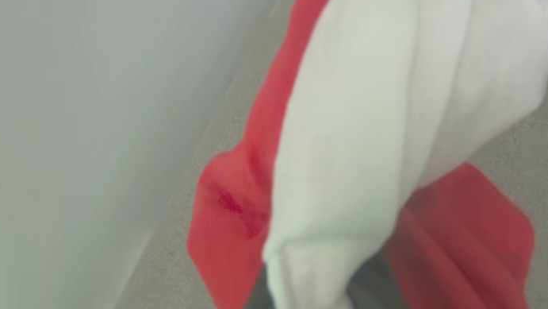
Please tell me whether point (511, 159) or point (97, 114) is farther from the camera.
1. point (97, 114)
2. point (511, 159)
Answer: 1
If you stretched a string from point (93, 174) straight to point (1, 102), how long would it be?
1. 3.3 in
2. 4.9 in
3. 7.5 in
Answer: 2
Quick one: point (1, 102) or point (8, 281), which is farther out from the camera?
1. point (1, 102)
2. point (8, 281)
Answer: 2
